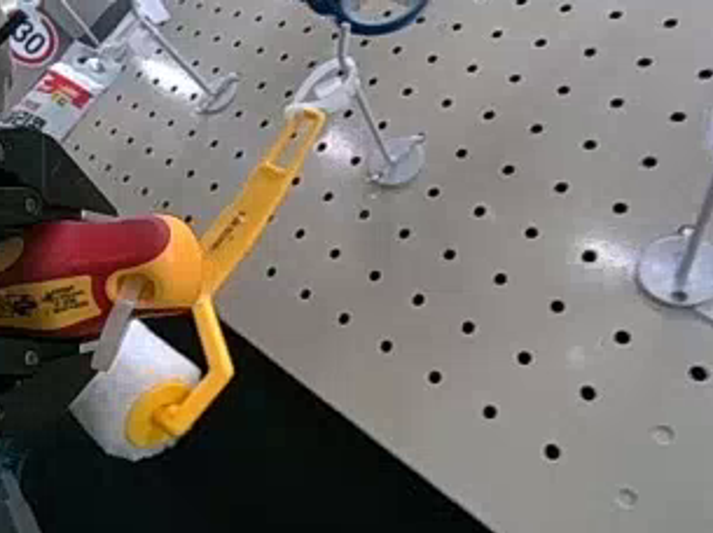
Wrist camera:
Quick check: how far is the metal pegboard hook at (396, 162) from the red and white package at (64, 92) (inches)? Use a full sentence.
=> The straight-line distance between the metal pegboard hook at (396, 162) and the red and white package at (64, 92) is 8.0 inches.
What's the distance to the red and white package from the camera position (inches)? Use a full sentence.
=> From the viewpoint of this photo, the red and white package is 12.0 inches away.
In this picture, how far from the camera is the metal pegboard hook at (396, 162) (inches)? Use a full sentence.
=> Seen from the camera, the metal pegboard hook at (396, 162) lies at a depth of 11.8 inches.
